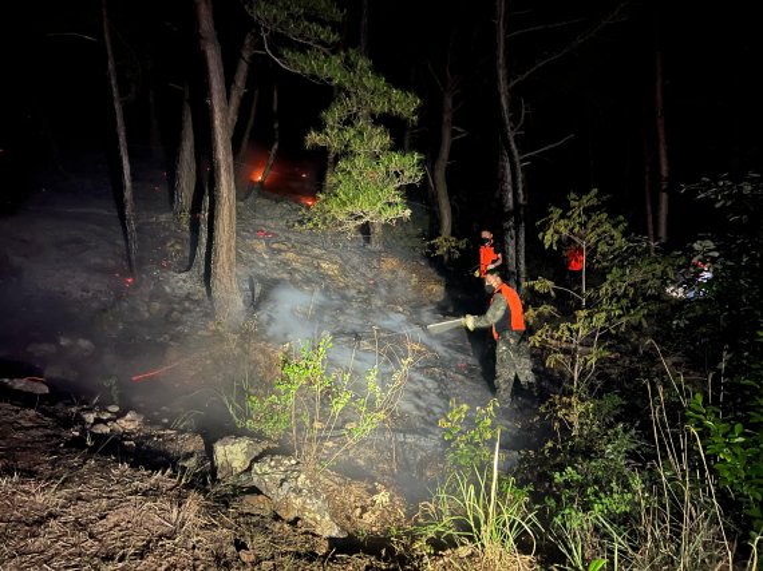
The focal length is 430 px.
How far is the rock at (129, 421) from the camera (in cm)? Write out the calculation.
Edges: (115, 422), (142, 422)
Physical size ≈ 33.4 cm
Size in the image = 142 − 115 = 27 px
Depth = focal length × physical size ÷ size in the image = 430 × 33.4 ÷ 27 = 531.9 cm
